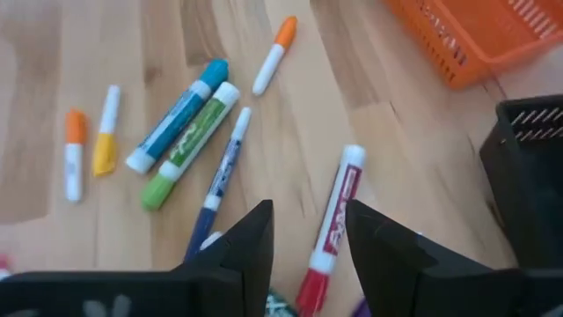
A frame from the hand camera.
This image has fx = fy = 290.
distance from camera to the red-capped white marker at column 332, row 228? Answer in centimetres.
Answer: 19.8 centimetres
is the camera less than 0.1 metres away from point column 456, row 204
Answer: no
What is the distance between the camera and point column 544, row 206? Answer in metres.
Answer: 0.201 metres
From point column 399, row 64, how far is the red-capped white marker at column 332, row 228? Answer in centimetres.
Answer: 15.9 centimetres
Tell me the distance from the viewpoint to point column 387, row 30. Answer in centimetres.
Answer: 26.5 centimetres
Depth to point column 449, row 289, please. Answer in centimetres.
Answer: 5.0 centimetres
